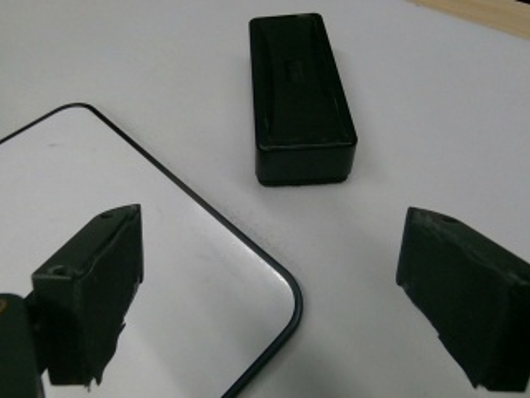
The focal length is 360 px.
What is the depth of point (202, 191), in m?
0.194
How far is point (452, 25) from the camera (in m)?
0.263
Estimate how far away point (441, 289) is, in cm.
8.1
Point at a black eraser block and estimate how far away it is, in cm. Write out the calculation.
Position in the image: (303, 128)
Endpoints: (253, 102), (344, 97)
Size in pixels = sqrt((344 - 253)^2 + (102 - 97)^2) = 91 px
Physical size: about 4.8 cm
Depth = focal length * physical size / size in pixels = 360 * 4.8 / 91 = 19.0 cm
